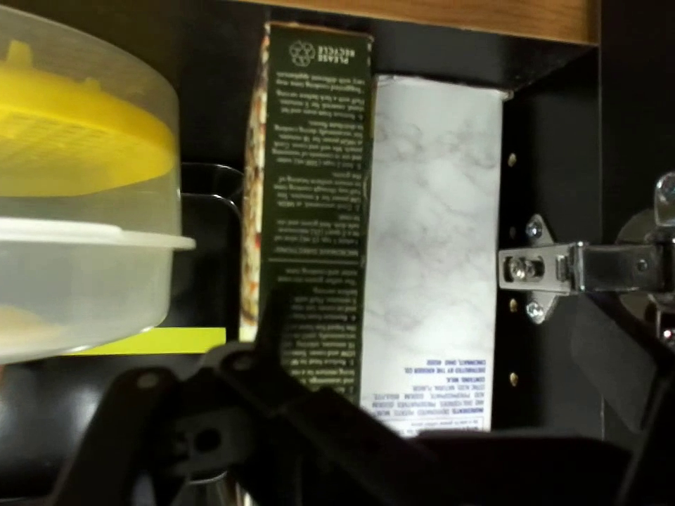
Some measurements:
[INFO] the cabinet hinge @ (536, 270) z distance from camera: 7.0 in
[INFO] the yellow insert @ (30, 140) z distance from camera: 6.6 in
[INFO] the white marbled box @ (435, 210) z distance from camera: 8.0 in
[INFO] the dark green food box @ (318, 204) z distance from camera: 6.6 in
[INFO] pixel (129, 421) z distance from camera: 3.7 in
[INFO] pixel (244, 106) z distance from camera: 9.9 in
